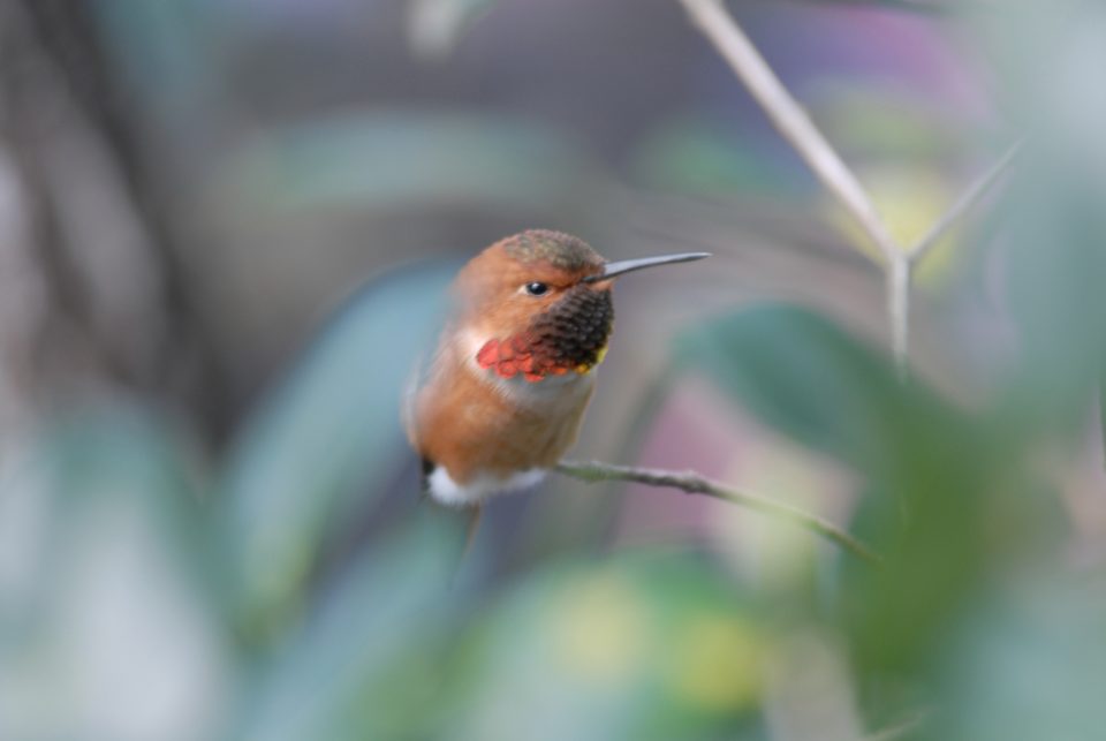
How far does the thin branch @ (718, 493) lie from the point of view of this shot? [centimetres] 24.3 cm
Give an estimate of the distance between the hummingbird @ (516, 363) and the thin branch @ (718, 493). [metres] 0.031 m
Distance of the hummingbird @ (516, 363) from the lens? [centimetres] 24.2 cm
